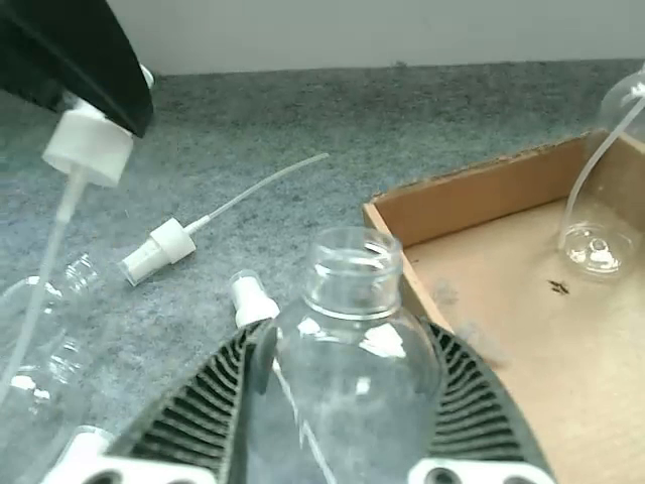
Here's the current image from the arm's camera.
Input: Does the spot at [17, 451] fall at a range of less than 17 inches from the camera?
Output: yes
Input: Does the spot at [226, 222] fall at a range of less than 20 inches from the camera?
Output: yes
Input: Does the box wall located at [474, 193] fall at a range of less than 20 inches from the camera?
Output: yes
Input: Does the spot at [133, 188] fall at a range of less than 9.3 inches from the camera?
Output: no
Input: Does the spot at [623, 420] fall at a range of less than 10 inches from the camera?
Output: yes
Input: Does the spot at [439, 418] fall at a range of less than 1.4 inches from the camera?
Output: no
